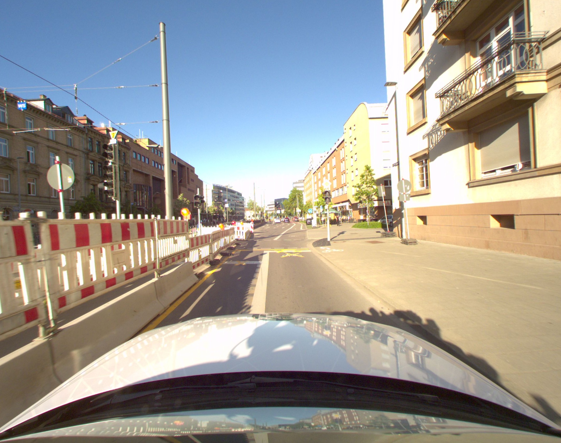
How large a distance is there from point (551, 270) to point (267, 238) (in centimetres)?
1540

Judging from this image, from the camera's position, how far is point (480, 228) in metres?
9.02

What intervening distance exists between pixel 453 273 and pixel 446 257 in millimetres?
2115

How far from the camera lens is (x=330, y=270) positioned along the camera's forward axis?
295 inches

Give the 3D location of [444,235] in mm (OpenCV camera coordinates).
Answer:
(6756, 560, 10847)

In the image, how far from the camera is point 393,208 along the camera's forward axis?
1525cm

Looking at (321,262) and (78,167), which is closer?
(321,262)

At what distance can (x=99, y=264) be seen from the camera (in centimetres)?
299

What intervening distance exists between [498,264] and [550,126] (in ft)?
12.2

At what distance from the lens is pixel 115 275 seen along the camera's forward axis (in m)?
3.24

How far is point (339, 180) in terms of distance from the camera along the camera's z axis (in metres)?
59.9

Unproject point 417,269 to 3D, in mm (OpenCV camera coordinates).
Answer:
(3335, 1171, 6406)

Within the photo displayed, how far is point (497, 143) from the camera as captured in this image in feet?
27.6

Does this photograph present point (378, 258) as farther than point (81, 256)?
Yes

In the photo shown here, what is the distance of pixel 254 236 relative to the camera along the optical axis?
71.4ft

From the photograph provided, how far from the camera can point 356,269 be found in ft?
22.8

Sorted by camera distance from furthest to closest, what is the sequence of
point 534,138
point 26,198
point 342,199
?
point 342,199 > point 26,198 > point 534,138

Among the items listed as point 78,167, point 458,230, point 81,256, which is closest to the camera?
point 81,256

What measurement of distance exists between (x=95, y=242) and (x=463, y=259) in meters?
8.63

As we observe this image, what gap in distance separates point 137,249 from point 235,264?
469 centimetres

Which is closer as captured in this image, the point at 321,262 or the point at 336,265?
the point at 336,265

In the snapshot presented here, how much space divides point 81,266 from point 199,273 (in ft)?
13.3

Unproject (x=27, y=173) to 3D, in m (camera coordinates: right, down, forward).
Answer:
(-29.67, -5.52, 28.19)
